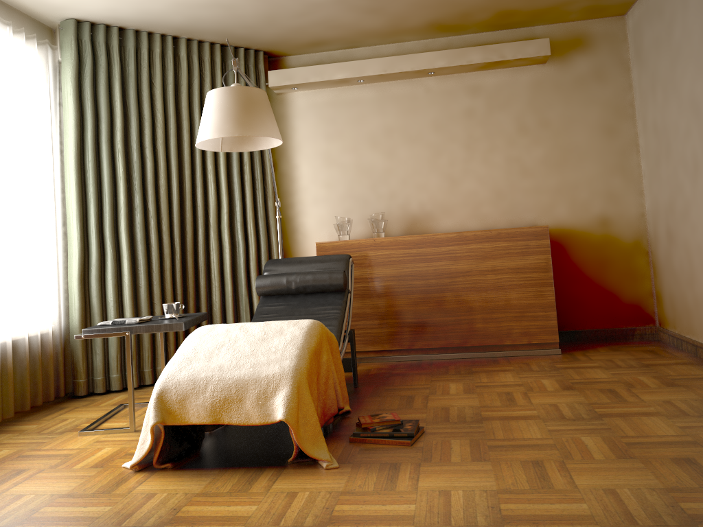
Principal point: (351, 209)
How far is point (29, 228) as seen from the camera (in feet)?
11.9

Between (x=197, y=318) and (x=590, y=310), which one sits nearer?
(x=197, y=318)

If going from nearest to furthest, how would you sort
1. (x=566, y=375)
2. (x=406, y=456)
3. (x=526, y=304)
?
(x=406, y=456)
(x=566, y=375)
(x=526, y=304)

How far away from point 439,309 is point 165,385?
92.4 inches

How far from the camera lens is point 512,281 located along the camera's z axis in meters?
4.27

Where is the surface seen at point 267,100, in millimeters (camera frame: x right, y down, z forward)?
(-435, -561, 3136)

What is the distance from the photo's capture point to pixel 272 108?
507 centimetres

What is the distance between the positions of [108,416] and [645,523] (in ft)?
8.85

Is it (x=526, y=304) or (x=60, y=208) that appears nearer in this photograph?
(x=60, y=208)

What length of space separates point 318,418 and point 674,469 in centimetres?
127

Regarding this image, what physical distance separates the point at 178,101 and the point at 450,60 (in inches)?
81.0

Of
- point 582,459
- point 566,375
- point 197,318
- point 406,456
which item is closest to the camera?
point 582,459

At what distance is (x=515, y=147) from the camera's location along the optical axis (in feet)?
15.6

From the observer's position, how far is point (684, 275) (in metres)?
3.93

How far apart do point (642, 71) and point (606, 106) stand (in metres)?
0.37

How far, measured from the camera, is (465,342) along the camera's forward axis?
429 cm

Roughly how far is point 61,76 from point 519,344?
11.8ft

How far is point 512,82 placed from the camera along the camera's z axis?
4.78 m

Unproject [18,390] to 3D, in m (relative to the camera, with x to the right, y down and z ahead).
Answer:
(-1.90, 1.03, 3.45)

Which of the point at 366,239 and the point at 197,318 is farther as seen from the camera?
the point at 366,239

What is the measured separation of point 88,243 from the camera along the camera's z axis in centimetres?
400

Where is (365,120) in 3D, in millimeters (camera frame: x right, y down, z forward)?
(115, -722, 4946)

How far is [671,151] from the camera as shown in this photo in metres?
3.98
